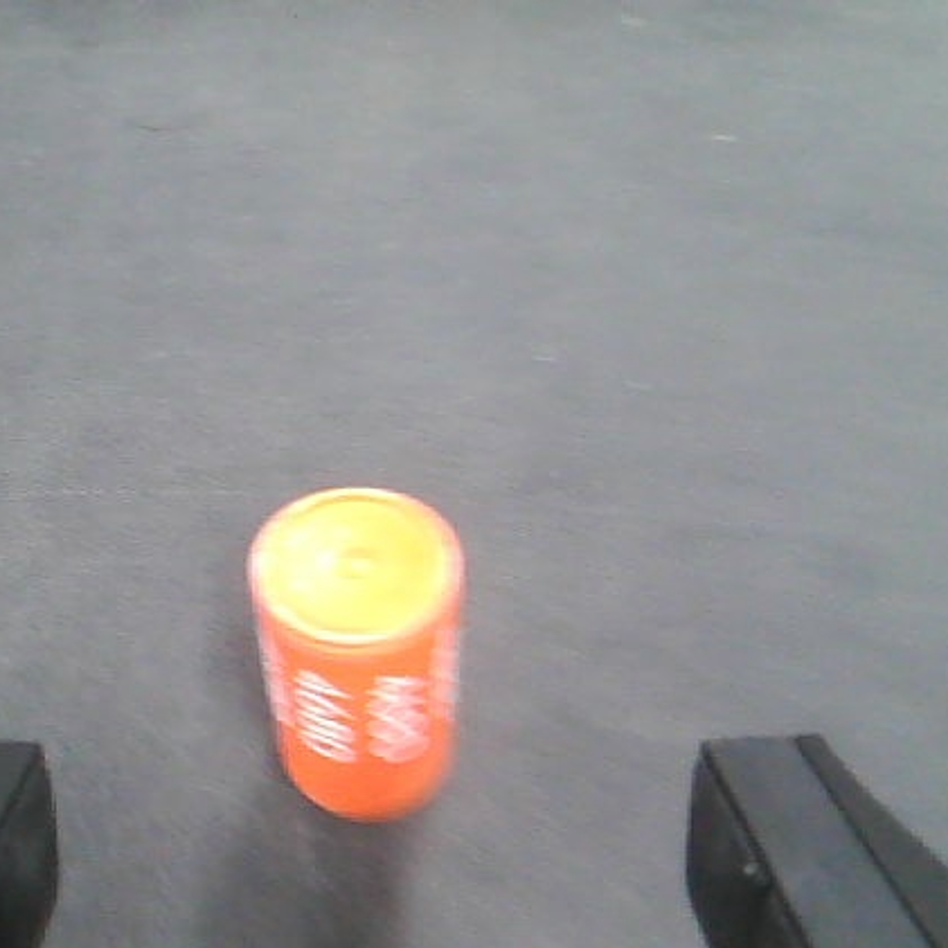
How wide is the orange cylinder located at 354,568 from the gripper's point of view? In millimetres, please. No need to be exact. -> The estimated width of the orange cylinder located at 354,568 is 46 mm.
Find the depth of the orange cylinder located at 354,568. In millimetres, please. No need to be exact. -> The camera depth at the orange cylinder located at 354,568 is 248 mm.
